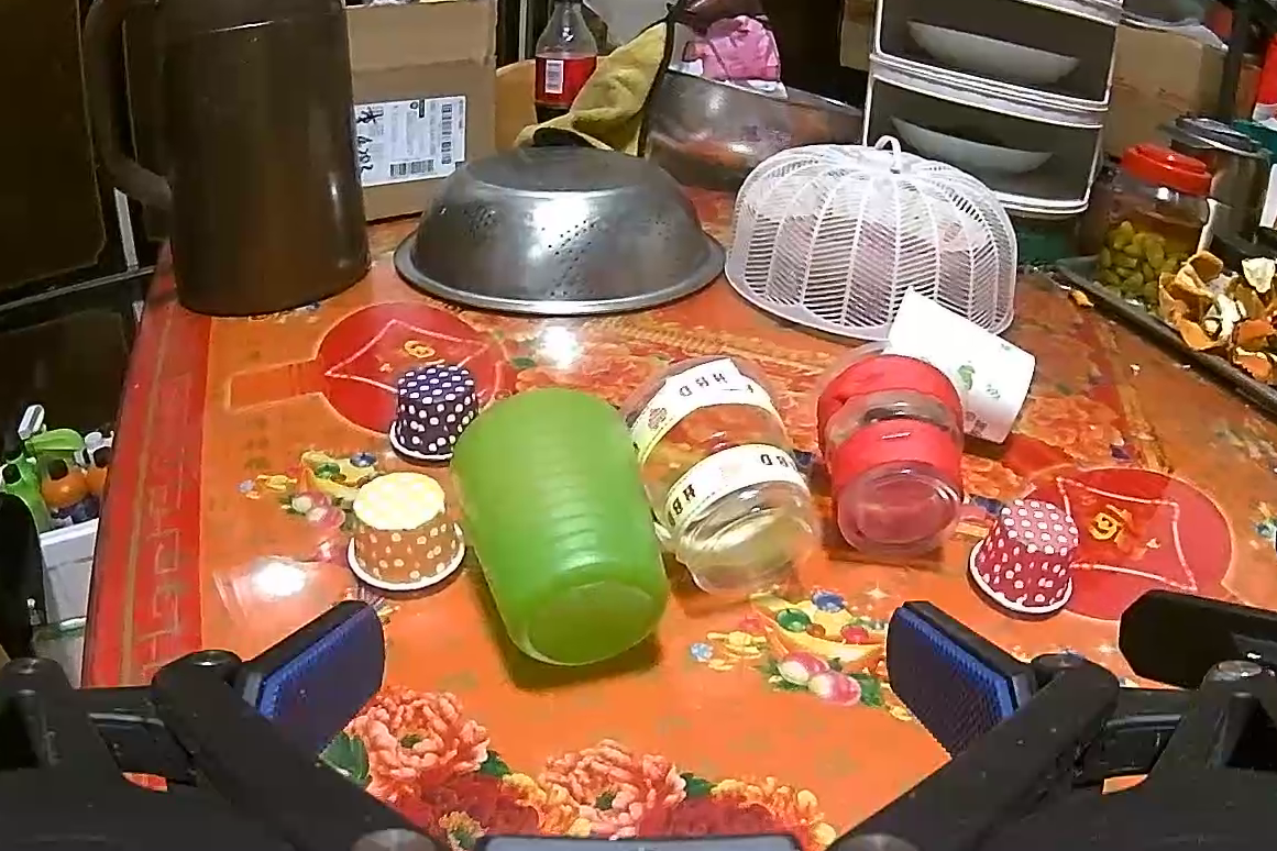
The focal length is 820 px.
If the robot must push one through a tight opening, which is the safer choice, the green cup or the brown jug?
the green cup

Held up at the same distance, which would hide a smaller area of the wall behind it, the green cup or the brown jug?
the green cup

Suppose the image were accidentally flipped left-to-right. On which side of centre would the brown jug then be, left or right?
right

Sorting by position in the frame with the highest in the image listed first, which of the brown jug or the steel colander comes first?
the brown jug

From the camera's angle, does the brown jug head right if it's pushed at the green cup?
yes

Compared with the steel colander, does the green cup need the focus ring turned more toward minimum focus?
yes

